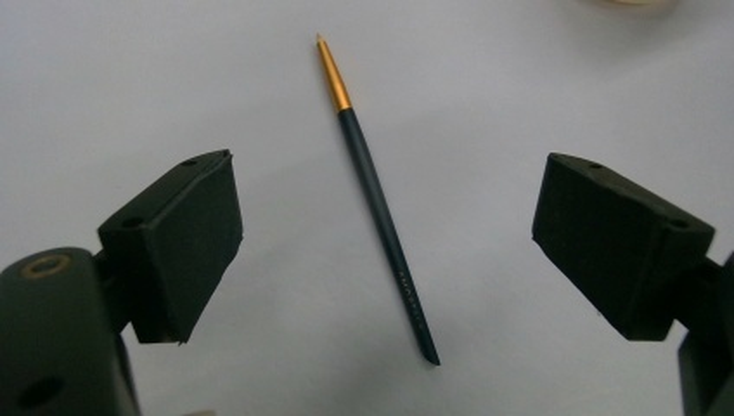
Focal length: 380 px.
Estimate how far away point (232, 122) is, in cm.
16.0
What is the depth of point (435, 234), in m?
0.160
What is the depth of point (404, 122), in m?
0.171
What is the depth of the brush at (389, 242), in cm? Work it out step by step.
Physical size: about 14.9 cm
Edge pixels: (318, 35), (431, 362)
Size in the image = sqrt((431 - 318)^2 + (362 - 35)^2) = 346 px
Depth = focal length * physical size / size in the image = 380 * 14.9 / 346 = 16.4 cm
